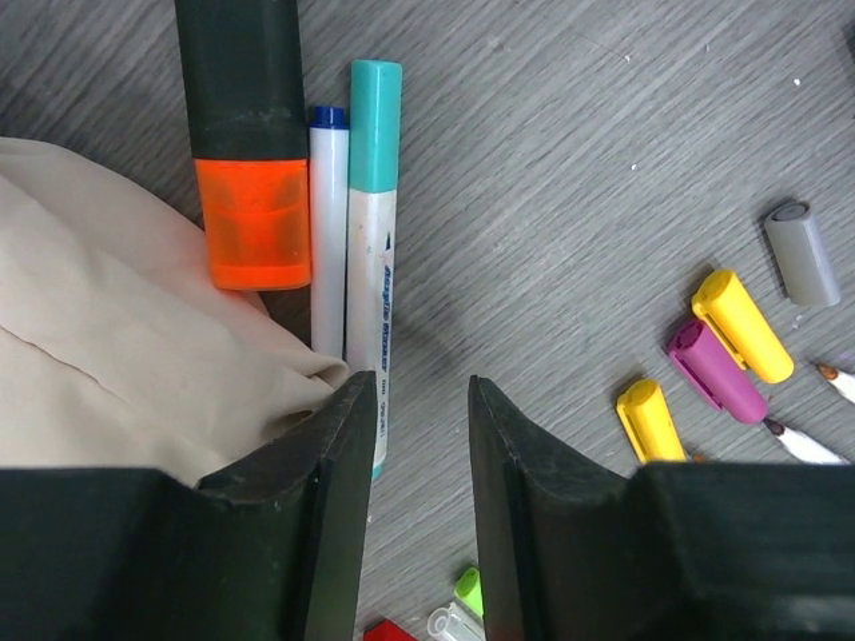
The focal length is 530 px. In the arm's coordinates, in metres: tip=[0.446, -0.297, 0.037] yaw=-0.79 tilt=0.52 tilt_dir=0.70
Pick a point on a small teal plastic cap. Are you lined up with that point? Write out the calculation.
Small teal plastic cap: pixel (376, 79)
Spot straight below the gripper: (418, 360)
Error right in the image ≈ -0.011 m
Error up in the image ≈ 0.078 m
Image right, in the arm's axes = (cos(yaw), sin(yaw)) = (cos(-0.79), sin(-0.79)) = (0.704, -0.710)
Image up, in the arm's axes = (-sin(yaw), cos(yaw)) = (0.710, 0.704)
Move = error right × image right + error up × image up = -0.011 × (0.704, -0.710) + 0.078 × (0.710, 0.704) = (0.048, 0.063) m
Target = tip + move = (0.446, -0.297) + (0.048, 0.063) = (0.494, -0.234) m
Length of the move = √(0.048² + 0.063²) = 0.079 m
Lined up (within 0.02 m)? 0.079 ≥ 0.02, so no
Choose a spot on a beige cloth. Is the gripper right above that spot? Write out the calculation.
Beige cloth: pixel (138, 363)
Spot straight below the gripper: (418, 360)
Error right in the image ≈ -0.057 m
Error up in the image ≈ 0.024 m
Image right, in the arm's axes = (cos(yaw), sin(yaw)) = (cos(-0.79), sin(-0.79)) = (0.704, -0.710)
Image up, in the arm's axes = (-sin(yaw), cos(yaw)) = (0.710, 0.704)
Move = error right × image right + error up × image up = -0.057 × (0.704, -0.710) + 0.024 × (0.710, 0.704) = (-0.023, 0.057) m
Target = tip + move = (0.446, -0.297) + (-0.023, 0.057) = (0.423, -0.240) m
Length of the move = √((-0.023)² + 0.057²) = 0.061 m
Lined up (within 0.02 m)? 0.061 ≥ 0.02, so no
